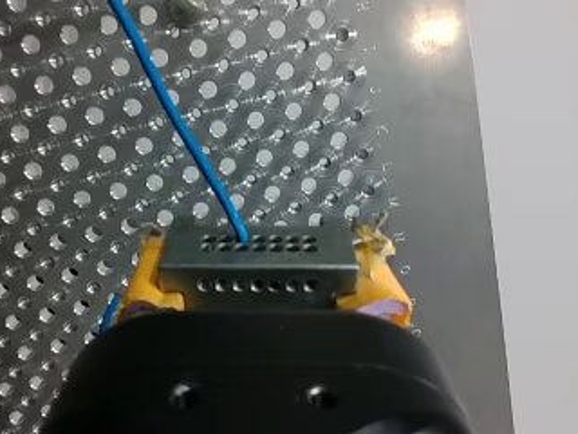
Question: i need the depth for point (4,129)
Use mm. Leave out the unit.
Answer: 274

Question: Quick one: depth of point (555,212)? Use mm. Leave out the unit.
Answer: 318

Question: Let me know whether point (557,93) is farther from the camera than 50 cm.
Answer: No

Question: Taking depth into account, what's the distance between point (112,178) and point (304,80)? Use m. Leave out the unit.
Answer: 0.113

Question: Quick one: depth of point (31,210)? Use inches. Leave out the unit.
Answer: 11.3

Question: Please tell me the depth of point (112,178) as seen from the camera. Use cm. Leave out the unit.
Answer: 28.5

